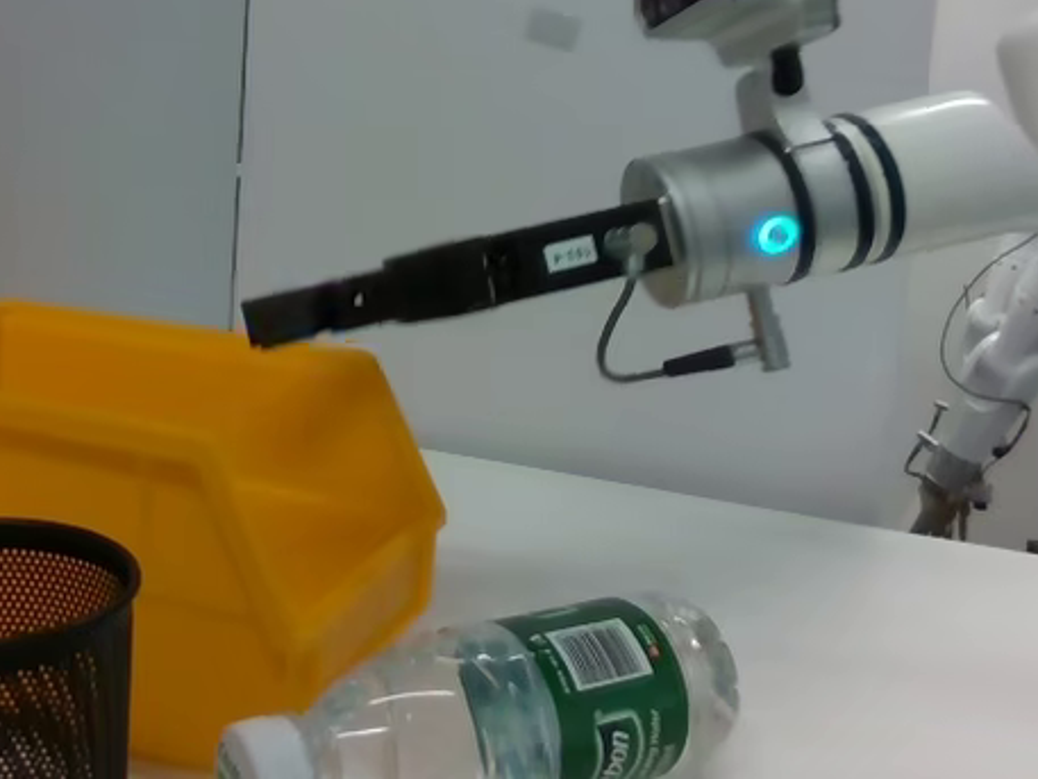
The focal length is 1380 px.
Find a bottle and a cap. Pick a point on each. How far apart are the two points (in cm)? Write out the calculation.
Bottle: pixel (600, 689), depth ≈ 42.6 cm
Cap: pixel (262, 746), depth ≈ 38.9 cm
Difference in the image plane ≈ 10.2 cm
Depth difference = 42.6 - 38.9 = 3.7 cm
Distance = √(difference in the image plane² + depth difference²) = √(10.2² + 3.7²) = 10.9 cm
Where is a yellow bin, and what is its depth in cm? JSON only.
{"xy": [262, 482], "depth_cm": 57.2}
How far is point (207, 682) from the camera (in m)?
0.445
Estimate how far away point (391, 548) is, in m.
0.503
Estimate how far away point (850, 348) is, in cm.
77.3
